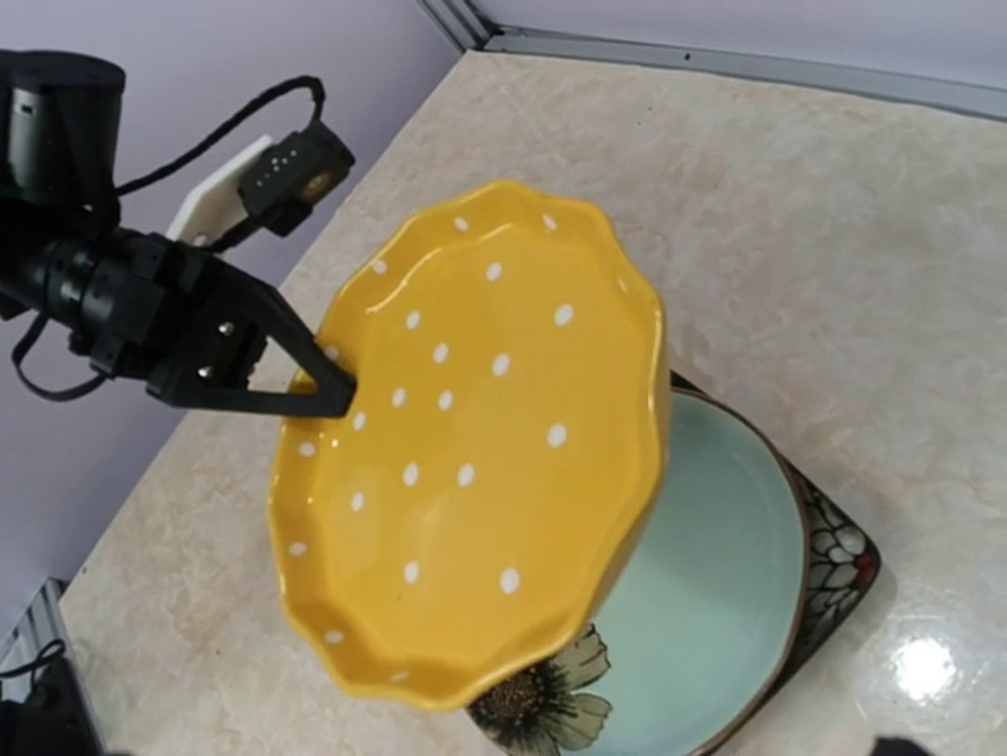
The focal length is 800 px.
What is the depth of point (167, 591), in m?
0.633
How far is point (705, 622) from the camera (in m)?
0.349
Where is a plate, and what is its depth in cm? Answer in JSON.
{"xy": [457, 523], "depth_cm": 28.6}
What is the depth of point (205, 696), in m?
0.546
